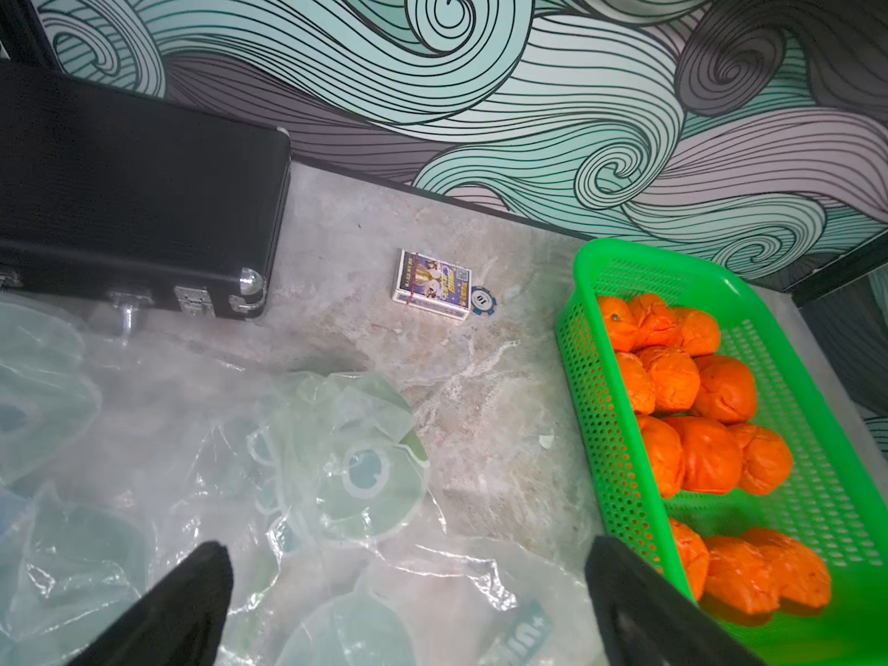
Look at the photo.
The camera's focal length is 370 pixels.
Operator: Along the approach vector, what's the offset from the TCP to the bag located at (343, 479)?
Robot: Approximately 16.8 centimetres.
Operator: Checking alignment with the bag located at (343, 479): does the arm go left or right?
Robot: Left.
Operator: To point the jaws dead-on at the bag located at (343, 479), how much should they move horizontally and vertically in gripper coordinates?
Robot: Left by 5.5 centimetres and down by 15.2 centimetres.
